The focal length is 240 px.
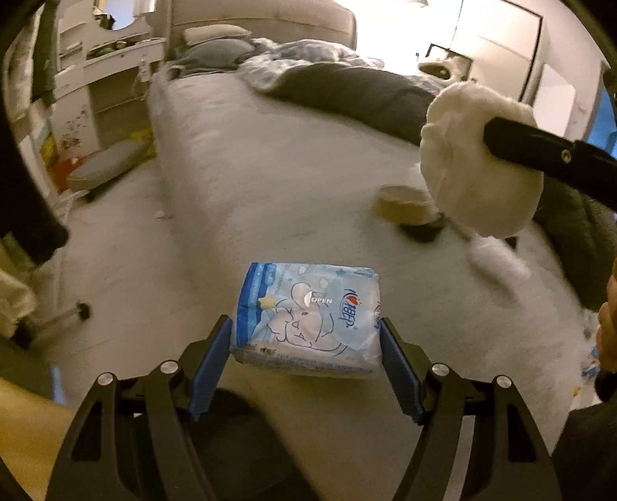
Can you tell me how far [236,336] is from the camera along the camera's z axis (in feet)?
0.304

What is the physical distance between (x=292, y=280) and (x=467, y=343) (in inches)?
4.16

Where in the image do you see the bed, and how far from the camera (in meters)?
(266,185), 0.192 meters

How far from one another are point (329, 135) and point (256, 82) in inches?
14.20

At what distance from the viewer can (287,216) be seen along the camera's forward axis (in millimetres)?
169

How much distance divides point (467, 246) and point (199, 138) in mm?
328

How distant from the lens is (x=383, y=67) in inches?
49.71

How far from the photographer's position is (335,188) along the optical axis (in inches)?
7.55

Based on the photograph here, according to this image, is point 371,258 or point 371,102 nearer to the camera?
point 371,258

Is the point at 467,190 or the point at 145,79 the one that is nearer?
the point at 467,190

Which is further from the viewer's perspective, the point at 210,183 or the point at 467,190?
the point at 210,183

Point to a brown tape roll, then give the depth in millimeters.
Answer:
(404, 201), 158 millimeters

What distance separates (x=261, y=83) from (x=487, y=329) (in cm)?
57.7

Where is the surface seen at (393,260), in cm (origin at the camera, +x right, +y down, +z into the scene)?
(5.4, 0.6, 14.6)

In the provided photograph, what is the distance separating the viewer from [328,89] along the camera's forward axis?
1.175ft

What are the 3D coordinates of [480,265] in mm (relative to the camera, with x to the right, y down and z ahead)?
(133, 11, 152)

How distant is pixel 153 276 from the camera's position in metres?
0.581

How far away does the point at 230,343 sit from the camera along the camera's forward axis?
0.094 m

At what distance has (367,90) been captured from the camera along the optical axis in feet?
1.083

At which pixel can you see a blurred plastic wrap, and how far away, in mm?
(491, 256), 162 mm
